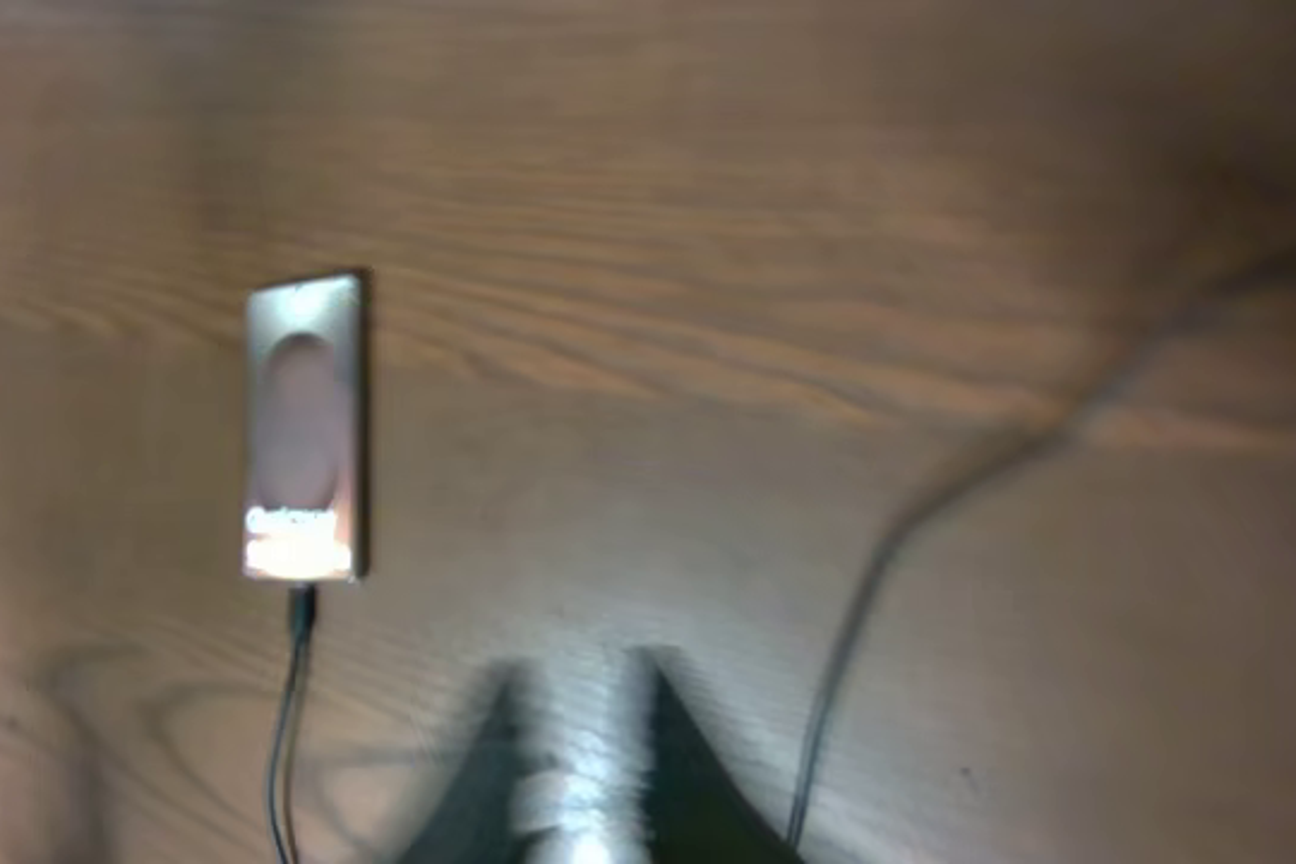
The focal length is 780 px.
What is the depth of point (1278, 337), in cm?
27.9
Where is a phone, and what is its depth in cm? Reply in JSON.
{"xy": [306, 315], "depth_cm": 41.9}
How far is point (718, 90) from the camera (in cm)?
36.0
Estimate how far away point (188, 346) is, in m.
0.458
